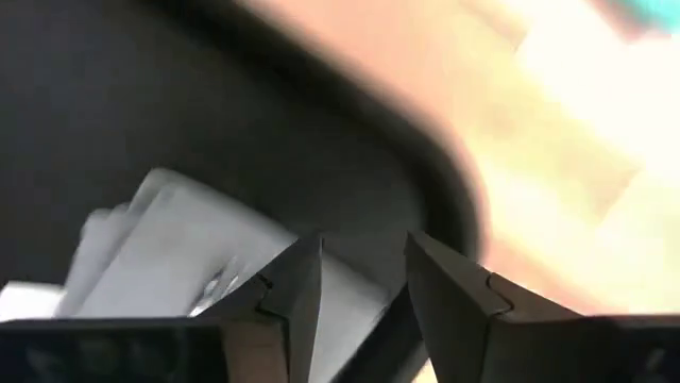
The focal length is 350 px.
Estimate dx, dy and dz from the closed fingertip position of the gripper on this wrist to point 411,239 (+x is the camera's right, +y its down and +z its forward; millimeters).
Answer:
(10, -5, -12)

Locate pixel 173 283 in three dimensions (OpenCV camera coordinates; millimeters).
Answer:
(-74, 42, 153)

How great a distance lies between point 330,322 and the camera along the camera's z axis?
0.169 meters

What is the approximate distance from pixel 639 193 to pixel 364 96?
0.594 ft

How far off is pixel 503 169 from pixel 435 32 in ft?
0.265

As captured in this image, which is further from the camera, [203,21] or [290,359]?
[203,21]

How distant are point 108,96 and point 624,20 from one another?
0.255m

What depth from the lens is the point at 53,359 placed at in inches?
1.38

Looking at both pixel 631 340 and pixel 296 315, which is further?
pixel 296 315

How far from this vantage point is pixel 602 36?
0.178 meters

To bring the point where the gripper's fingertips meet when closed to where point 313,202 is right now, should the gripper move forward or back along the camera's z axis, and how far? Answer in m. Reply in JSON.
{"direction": "forward", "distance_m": 0.064}

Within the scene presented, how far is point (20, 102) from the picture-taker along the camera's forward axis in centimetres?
14.1

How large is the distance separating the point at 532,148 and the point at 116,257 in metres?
0.213

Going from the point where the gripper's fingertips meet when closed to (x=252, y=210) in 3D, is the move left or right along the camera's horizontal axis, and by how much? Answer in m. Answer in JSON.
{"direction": "left", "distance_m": 0.052}

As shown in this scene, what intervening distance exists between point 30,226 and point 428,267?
171mm

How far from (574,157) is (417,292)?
15.6 centimetres

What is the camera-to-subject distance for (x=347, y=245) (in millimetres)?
180

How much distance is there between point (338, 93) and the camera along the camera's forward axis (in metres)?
0.145

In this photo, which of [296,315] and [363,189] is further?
[363,189]

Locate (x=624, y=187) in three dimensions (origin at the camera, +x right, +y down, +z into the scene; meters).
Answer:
(0.168, -0.002, 0.200)

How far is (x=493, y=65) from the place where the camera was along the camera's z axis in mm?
174

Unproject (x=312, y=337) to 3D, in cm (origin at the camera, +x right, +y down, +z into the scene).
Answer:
(-0.7, 3.9, 9.0)

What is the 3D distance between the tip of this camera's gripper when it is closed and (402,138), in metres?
0.064

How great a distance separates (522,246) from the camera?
7.81 inches

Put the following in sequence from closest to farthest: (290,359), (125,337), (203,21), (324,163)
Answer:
(125,337)
(290,359)
(203,21)
(324,163)

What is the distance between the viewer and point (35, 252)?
15.2cm

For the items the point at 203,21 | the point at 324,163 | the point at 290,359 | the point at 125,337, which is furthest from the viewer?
the point at 324,163
